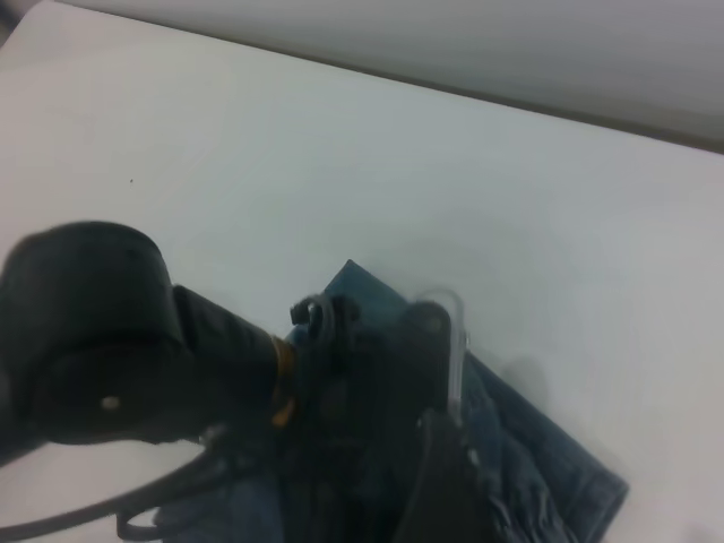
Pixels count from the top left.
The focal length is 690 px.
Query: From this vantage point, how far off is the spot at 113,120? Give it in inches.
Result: Roughly 31.1 inches.
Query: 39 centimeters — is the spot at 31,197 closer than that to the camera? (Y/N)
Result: N
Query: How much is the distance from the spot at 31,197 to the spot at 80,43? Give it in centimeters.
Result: About 23.1 centimeters apart.
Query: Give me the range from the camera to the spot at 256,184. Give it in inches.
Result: That's 25.4 inches.
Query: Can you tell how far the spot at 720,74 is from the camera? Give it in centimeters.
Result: Somewhere near 49.7 centimeters.
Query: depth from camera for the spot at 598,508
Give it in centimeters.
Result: The camera is 40.0 centimeters from the spot at 598,508.
